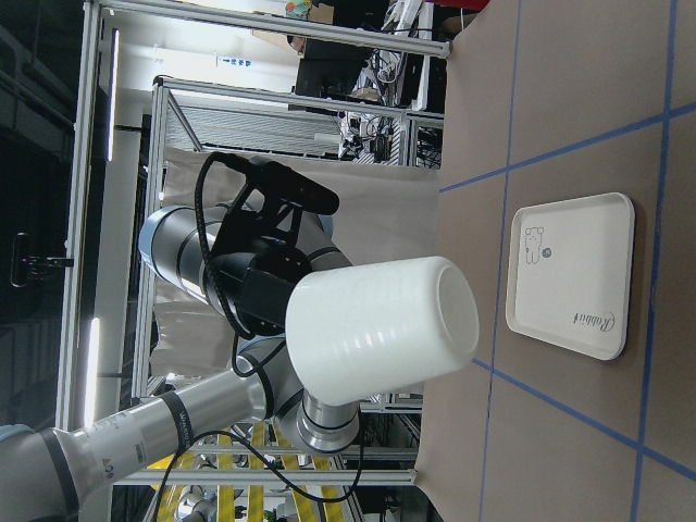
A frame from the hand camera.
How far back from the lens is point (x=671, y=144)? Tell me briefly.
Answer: Maybe 58.8 centimeters.
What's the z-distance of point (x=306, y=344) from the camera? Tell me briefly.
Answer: About 31.4 centimeters.
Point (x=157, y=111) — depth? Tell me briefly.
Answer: Maybe 190.4 centimeters.
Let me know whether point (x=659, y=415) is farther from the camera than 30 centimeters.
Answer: Yes
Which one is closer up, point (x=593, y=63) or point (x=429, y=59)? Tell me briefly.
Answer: Point (x=593, y=63) is closer to the camera.
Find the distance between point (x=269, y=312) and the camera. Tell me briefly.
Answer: It's roughly 35.5 centimeters from the lens.
